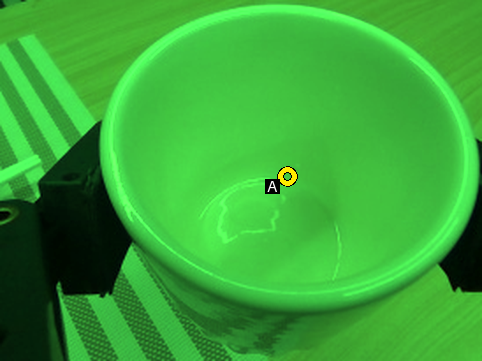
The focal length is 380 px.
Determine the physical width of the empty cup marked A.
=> 0.072 m
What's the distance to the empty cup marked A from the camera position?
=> 0.129 m
